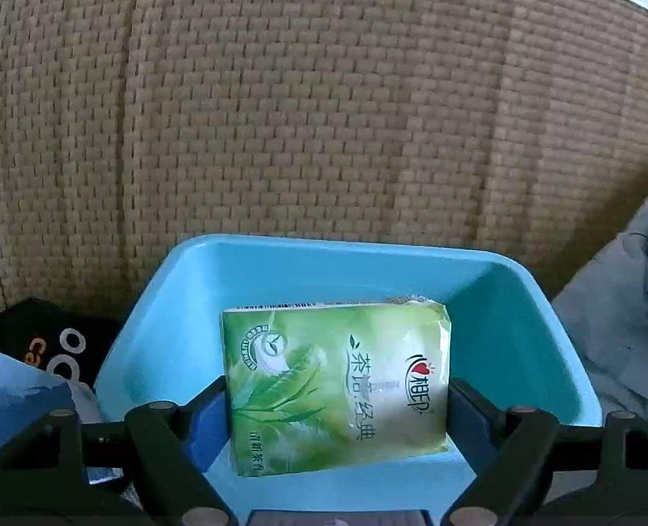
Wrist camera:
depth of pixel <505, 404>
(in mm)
Approx. 294 mm
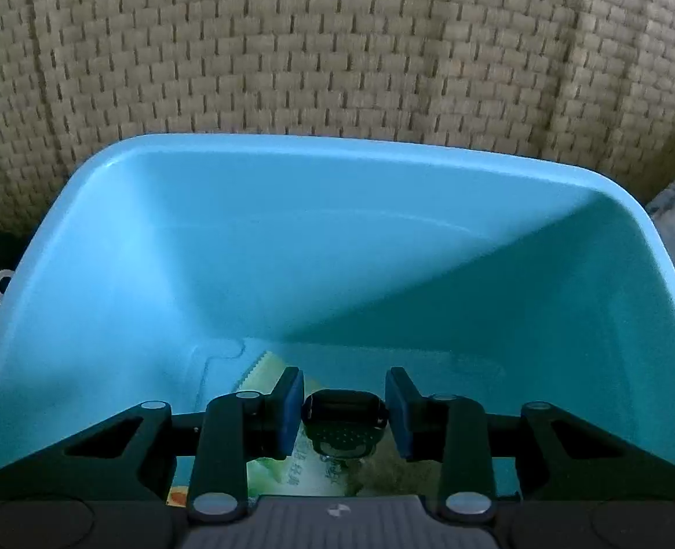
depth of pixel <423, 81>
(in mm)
Approx. 241 mm
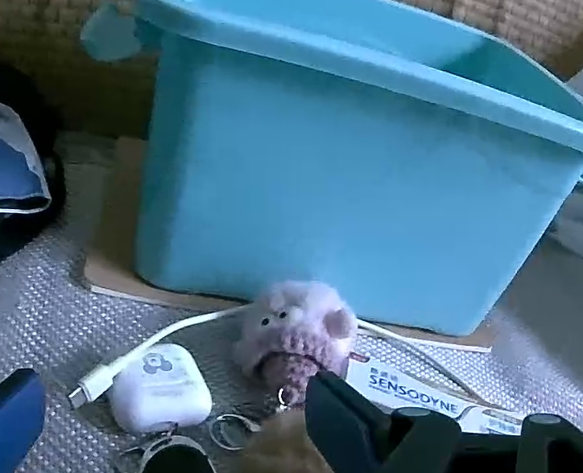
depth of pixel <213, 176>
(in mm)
Approx. 275 mm
